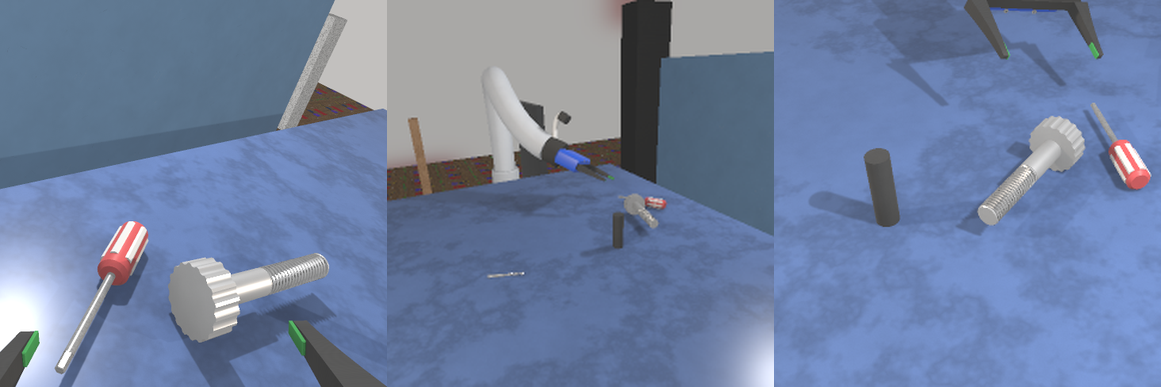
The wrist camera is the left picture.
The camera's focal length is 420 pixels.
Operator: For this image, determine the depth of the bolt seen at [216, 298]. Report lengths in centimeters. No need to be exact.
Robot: 24 cm
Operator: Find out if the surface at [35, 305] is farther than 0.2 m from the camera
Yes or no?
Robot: yes
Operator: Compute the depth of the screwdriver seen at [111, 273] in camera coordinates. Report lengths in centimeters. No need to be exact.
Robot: 27 cm
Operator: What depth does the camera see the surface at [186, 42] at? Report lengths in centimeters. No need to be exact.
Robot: 71 cm
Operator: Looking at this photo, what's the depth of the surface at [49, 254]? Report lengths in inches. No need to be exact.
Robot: 11 in
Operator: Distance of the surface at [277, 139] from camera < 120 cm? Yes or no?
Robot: yes
